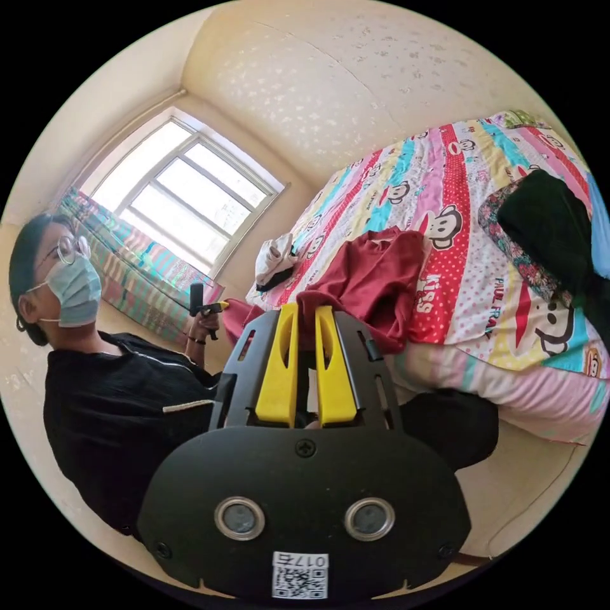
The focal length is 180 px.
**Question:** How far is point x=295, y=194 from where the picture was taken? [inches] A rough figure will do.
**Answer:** 77 in

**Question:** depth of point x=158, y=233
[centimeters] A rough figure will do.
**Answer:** 145 cm

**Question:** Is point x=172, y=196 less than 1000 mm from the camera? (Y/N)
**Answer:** N

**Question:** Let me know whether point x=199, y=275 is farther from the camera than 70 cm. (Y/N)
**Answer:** Y

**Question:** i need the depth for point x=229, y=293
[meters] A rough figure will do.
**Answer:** 1.76 m

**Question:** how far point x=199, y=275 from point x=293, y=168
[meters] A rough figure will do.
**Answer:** 1.80 m

